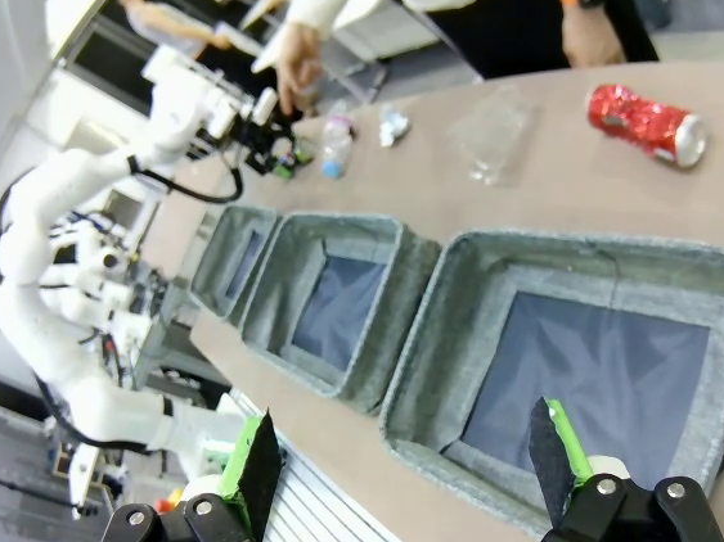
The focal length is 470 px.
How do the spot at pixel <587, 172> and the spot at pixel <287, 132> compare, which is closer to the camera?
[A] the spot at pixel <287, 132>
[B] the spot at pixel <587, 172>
B
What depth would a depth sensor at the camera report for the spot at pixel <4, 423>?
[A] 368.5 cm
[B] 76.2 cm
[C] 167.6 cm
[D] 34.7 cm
A
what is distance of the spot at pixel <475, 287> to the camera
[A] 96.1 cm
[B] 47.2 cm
B
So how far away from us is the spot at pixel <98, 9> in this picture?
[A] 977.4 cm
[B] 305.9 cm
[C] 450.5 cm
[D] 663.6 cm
C
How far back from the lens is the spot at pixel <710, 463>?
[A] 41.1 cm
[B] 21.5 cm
B
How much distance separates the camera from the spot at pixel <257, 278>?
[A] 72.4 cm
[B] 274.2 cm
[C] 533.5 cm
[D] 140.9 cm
A
